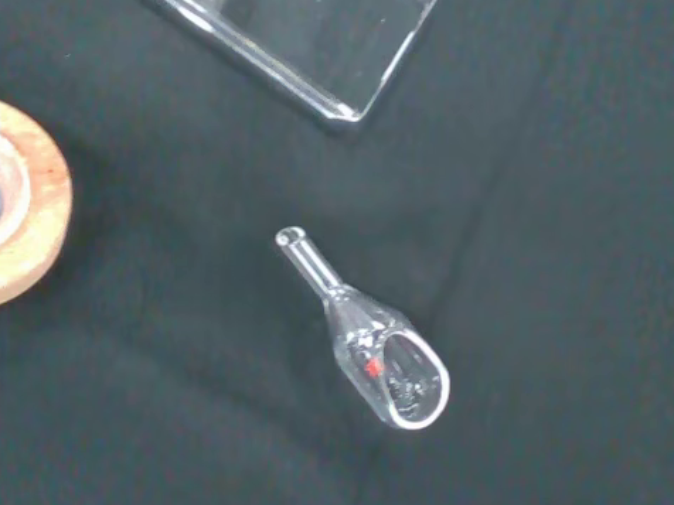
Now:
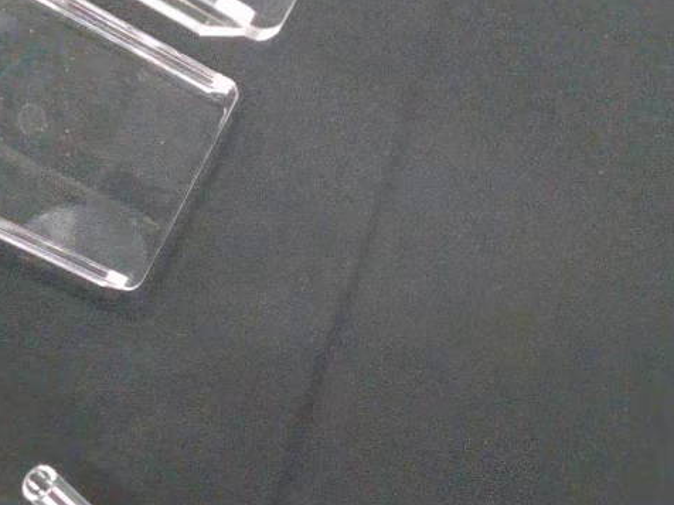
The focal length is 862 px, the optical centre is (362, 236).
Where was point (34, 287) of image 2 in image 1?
[289, 106]
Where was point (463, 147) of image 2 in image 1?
[600, 66]
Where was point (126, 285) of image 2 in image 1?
[351, 116]
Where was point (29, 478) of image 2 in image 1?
[281, 233]
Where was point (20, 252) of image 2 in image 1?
[281, 80]
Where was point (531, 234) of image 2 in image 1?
[648, 141]
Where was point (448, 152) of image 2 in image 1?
[588, 67]
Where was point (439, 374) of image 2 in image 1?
[570, 230]
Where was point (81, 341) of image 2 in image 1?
[318, 151]
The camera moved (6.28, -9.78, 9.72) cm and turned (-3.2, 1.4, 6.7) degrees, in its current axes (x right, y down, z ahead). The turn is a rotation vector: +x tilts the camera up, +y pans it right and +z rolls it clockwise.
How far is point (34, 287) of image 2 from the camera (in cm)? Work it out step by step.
Same point in image 1: (289, 106)
Lens distortion: small
Without the rotation = (289, 106) rotated by (3.2, -1.4, -6.7) degrees = (249, 67)
Parallax in y = 67 − 287 = -220 px
Pixels from centre = 67 − 236 = -169 px
Depth = (focal length × move down − pixels from centre × move ahead) / parallax = (862 × (-9.78) − (-169) × 9.72) / (-220) = (-8430.36 − (-1642.68)) / (-220) = -6787.68 / (-220) = 30.9 cm
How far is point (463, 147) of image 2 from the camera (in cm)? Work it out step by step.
Same point in image 1: (600, 66)
Lens distortion: small
Without the rotation = (600, 66) rotated by (3.2, -1.4, -6.7) degrees = (556, -9)
Parallax in y = -9 − 147 = -156 px
Pixels from centre = -9 − 236 = -245 px
Depth = (focal length × move down − pixels from centre × move ahead) / parallax = (862 × (-9.78) − (-245) × 9.72) / (-156) = (-8430.36 − (-2381.4)) / (-156) = -6048.96 / (-156) = 38.8 cm
